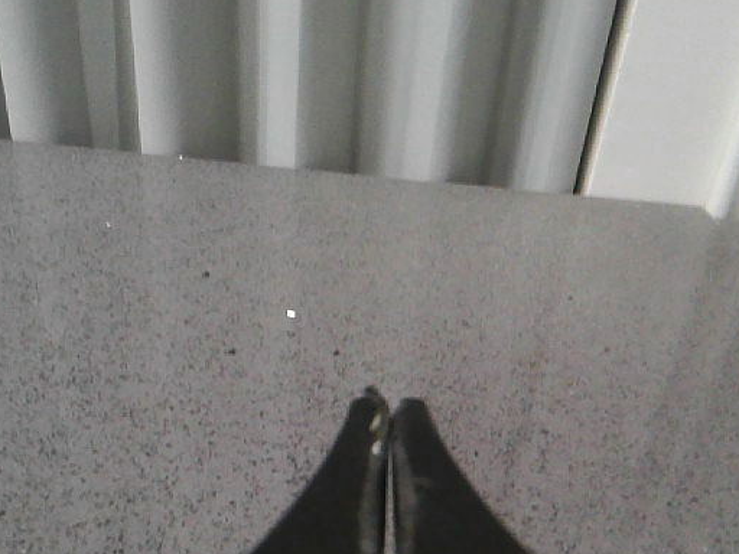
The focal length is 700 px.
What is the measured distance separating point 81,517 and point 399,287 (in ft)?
0.81

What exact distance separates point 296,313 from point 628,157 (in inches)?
14.15

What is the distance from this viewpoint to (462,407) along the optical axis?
382 mm

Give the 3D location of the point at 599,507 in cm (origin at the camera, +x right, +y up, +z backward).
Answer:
(10.6, -10.6, -32.8)

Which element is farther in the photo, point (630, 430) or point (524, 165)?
point (524, 165)

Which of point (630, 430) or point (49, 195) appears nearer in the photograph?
point (630, 430)

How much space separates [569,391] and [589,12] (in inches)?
13.48

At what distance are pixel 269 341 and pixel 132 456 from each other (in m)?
0.11

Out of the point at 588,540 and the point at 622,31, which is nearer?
the point at 588,540

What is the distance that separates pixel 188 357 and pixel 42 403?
0.08 metres

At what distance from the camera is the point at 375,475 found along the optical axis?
0.09m

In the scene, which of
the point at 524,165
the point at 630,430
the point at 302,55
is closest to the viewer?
the point at 630,430

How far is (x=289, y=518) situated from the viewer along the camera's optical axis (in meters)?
0.08

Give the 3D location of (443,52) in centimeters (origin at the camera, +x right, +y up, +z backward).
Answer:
(6.4, 19.5, -60.6)

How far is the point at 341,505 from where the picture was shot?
0.08m

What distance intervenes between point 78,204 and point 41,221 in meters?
0.04

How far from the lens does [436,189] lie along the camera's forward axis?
2.111 feet

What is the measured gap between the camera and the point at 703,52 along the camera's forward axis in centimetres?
57.9

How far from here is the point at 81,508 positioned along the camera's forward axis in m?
0.31

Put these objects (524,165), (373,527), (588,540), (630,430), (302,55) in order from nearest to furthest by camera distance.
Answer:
(373,527) → (588,540) → (630,430) → (302,55) → (524,165)

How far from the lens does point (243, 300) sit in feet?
1.50

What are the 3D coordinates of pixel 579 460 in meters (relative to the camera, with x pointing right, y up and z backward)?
(0.104, -0.091, -0.352)

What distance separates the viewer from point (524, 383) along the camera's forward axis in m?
0.40
